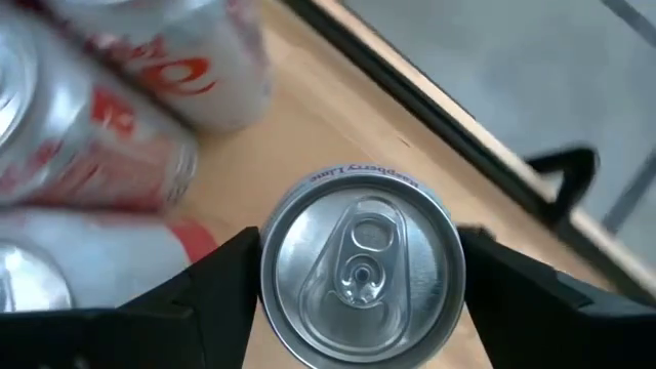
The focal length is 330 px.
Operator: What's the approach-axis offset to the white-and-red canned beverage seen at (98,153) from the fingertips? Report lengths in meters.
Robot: about 0.014 m
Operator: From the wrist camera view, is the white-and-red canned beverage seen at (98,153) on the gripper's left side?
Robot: yep
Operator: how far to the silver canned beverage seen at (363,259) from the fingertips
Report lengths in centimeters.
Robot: about 2.0 cm
